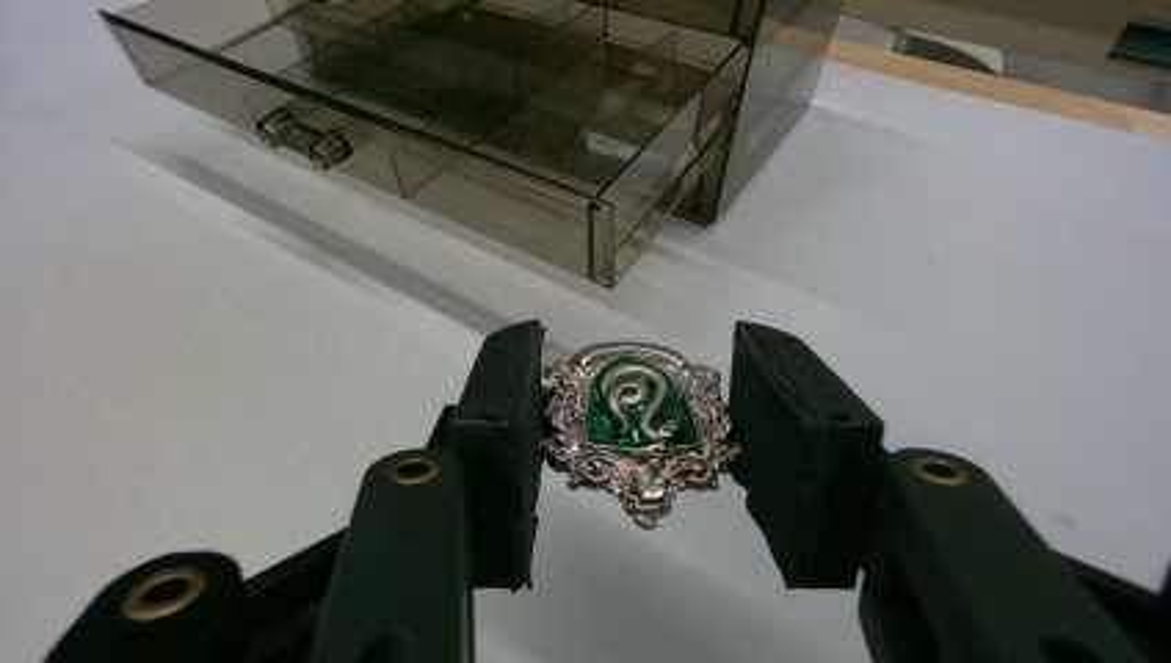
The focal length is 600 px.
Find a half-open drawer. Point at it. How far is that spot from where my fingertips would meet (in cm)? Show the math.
Where the fingertips would meet: pixel (631, 366), depth ≈ 11.2 cm
Half-open drawer: pixel (534, 114), depth ≈ 24.8 cm
Forward = object depth − fingertip depth = 24.8 − 11.2 = 13.6 cm
Right of the fingertips ≈ -2.9 cm
Down from the fingertips ≈ -9.6 cm
Distance = √(forward² + right² + down²) = √(13.6² + (-2.9)² + (-9.6)²) = 16.9 cm
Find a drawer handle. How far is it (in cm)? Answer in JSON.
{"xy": [283, 131], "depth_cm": 19.6}
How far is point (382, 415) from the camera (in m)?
0.172
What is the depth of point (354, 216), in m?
0.236
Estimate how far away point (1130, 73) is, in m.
1.071
